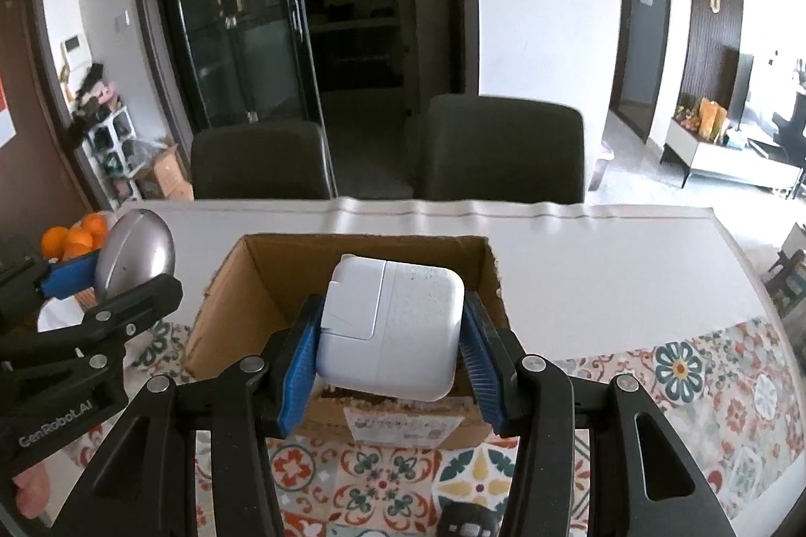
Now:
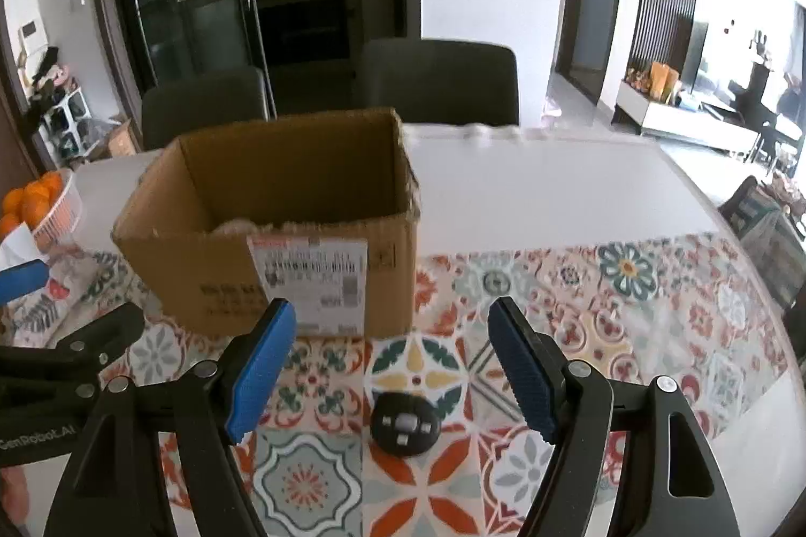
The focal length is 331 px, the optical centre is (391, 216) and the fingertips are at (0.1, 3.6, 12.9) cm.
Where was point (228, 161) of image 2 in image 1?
[301, 267]
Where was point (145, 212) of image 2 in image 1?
[214, 329]
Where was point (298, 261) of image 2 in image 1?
[392, 421]
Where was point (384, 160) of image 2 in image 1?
[471, 281]
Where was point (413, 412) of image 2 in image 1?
[476, 521]
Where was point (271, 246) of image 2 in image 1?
[368, 413]
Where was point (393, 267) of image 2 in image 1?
[483, 425]
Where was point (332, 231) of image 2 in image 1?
[435, 412]
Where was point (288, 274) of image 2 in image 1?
[379, 425]
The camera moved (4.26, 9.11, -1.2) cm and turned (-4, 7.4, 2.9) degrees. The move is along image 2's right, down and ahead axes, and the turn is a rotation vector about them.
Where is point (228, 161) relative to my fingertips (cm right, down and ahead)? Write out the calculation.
Same point in image 1: (301, 267)
Lens distortion: too large to triangulate
Estimated depth: about 31.3 cm
Right of the camera: about -17.1 cm
Down from the camera: about -5.7 cm
From the fingertips = (right, down, depth) - fingertips = (-17.1, -5.7, 31.3) - (0.1, 3.6, 12.9) = (-17.2, -9.3, 18.4) cm
Between the fingers? no
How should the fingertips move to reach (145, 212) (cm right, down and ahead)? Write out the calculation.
Same point in image 1: (214, 329)
Lens distortion: too large to triangulate
Estimated depth: about 23.5 cm
Right of the camera: about -21.9 cm
Down from the camera: about -0.4 cm
From the fingertips = (right, down, depth) - fingertips = (-21.9, -0.4, 23.5) - (0.1, 3.6, 12.9) = (-22.0, -4.0, 10.6) cm
Between the fingers? no
